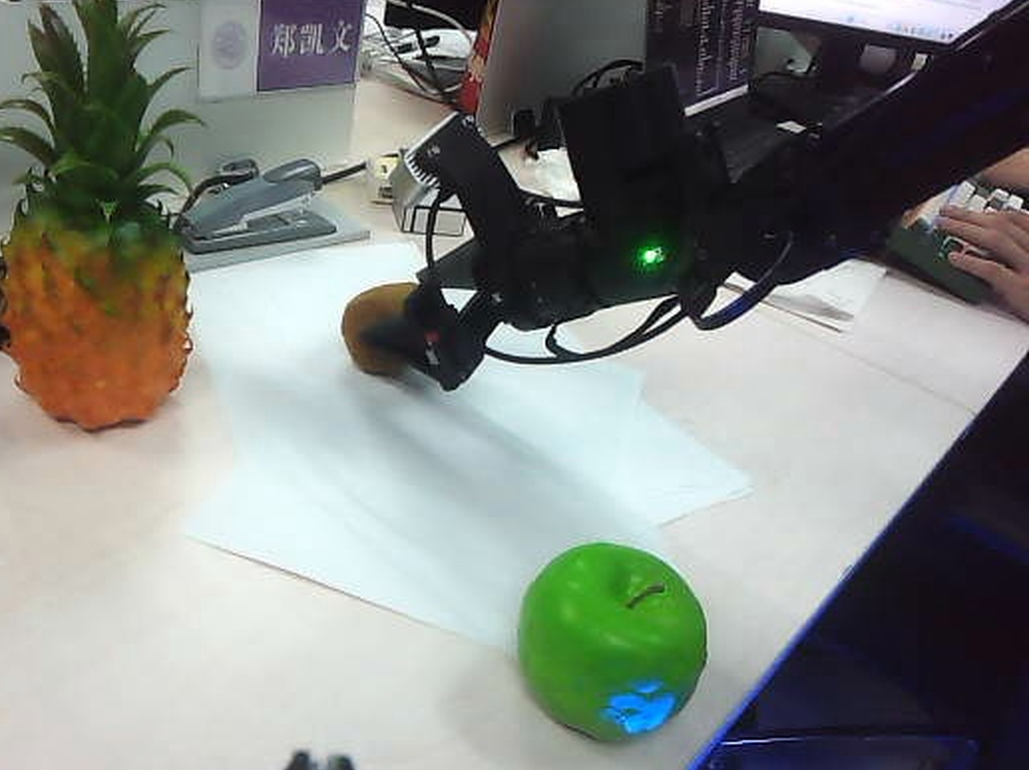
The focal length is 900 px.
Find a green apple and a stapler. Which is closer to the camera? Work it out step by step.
Green apple: pixel (612, 649), depth ≈ 36.1 cm
Stapler: pixel (257, 211), depth ≈ 72.6 cm
Depths: 36.1 < 72.6
Answer: green apple
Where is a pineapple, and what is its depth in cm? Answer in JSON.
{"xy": [94, 311], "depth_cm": 46.5}
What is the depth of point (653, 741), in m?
0.402
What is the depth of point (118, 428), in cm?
52.2
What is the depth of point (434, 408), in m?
0.586
